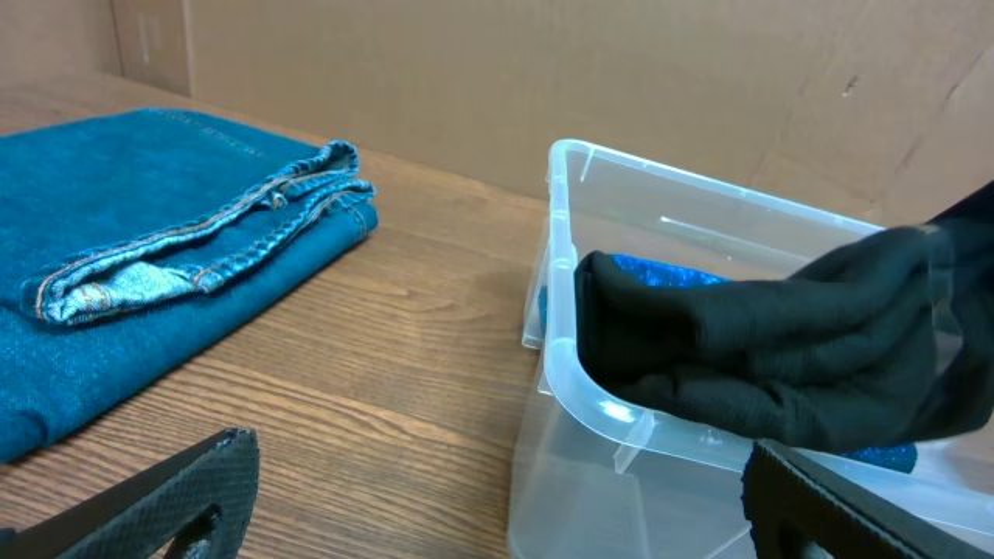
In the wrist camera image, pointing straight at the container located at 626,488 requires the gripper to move down.
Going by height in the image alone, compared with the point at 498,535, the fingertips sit higher.
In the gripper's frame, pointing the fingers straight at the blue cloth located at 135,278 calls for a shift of 193 mm to the left and 44 mm down.
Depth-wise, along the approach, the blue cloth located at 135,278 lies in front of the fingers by 169 mm.
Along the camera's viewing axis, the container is 179 mm out.
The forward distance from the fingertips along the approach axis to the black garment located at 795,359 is 61 mm.
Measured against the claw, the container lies right.
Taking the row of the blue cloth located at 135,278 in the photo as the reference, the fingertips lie below it.
